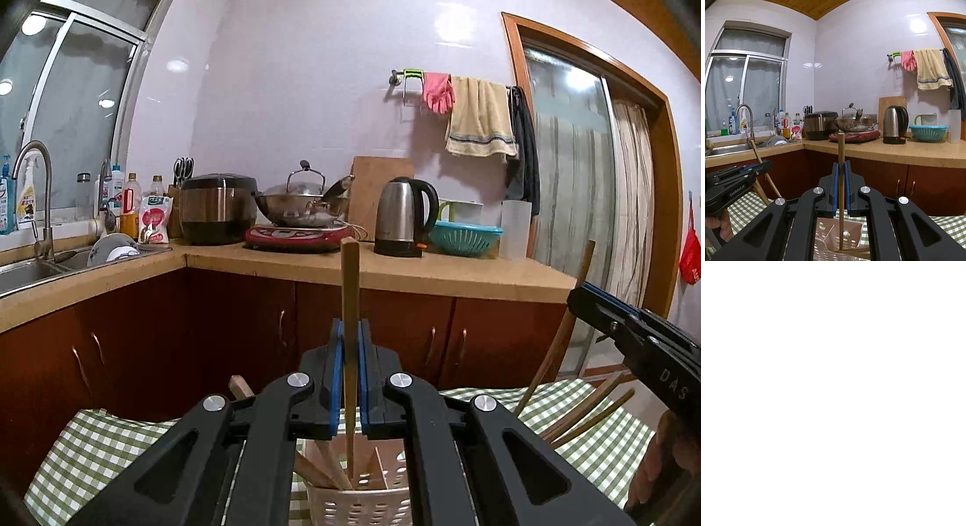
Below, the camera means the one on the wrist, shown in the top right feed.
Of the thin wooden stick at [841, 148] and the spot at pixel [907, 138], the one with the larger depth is the spot at pixel [907, 138].
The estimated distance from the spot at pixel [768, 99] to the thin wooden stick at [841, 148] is 1.592 m.
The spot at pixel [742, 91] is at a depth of 1.043 m.
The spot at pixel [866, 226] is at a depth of 0.298 m.
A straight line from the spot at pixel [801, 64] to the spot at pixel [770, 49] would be 0.570 m long.
